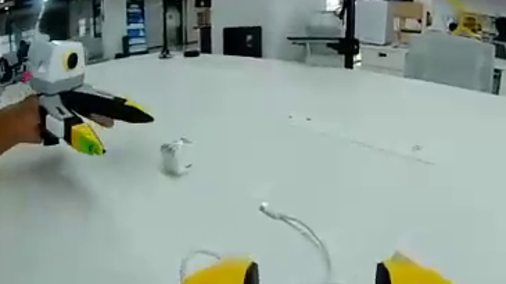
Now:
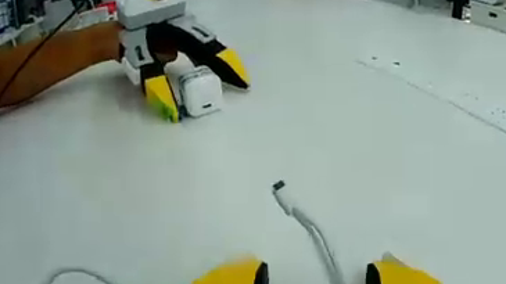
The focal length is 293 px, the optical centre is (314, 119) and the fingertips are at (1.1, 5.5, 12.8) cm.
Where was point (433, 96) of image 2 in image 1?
[348, 142]
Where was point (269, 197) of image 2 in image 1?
[256, 214]
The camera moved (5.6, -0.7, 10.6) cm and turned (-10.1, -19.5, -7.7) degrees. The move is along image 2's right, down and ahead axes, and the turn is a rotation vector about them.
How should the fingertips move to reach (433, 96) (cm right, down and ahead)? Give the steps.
In image 1: (348, 142)
Lens distortion: too large to triangulate
Depth by eye ≈ 30.4 cm
Right of the camera ≈ 13.0 cm
Down from the camera ≈ -2.5 cm
From the fingertips = (right, down, depth) - fingertips = (13.0, -2.5, 30.4) - (1.1, 5.5, 12.8) = (11.9, -8.0, 17.6) cm
Is that point where the fingertips would close? no
